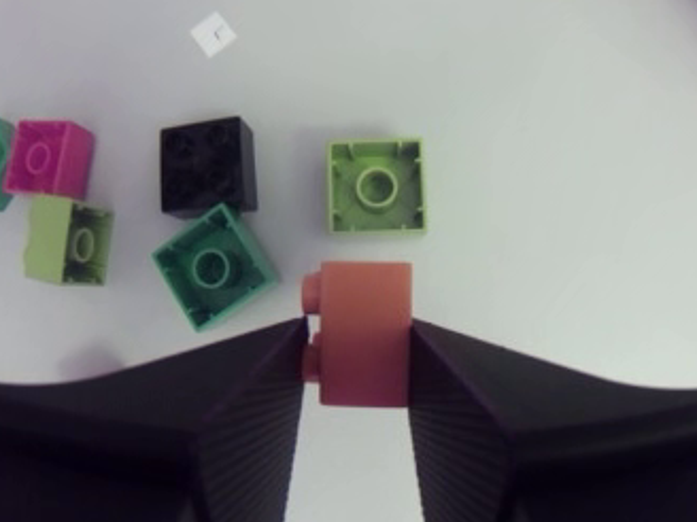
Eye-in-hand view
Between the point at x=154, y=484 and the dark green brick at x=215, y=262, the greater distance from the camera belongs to the dark green brick at x=215, y=262.
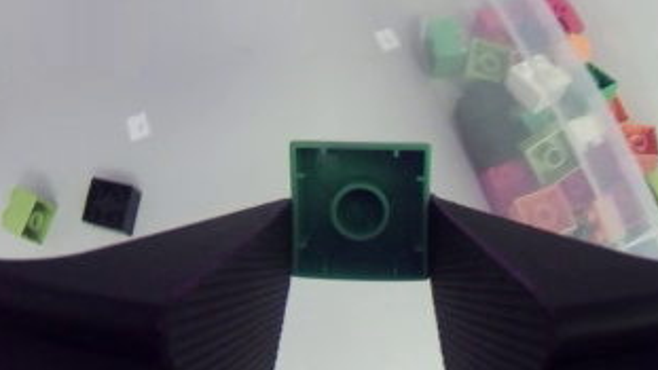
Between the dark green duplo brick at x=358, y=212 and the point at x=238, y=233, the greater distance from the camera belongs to the dark green duplo brick at x=358, y=212.
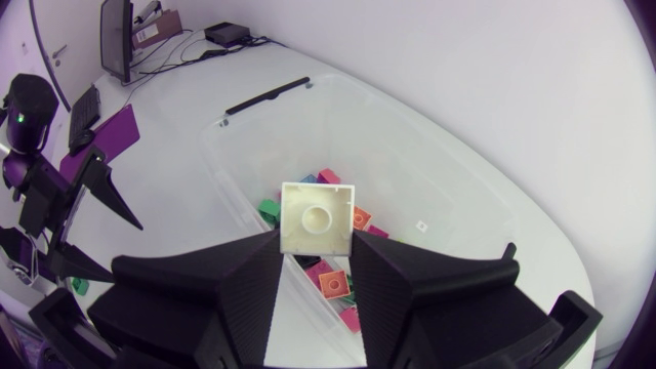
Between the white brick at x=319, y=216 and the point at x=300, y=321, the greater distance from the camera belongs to the point at x=300, y=321.
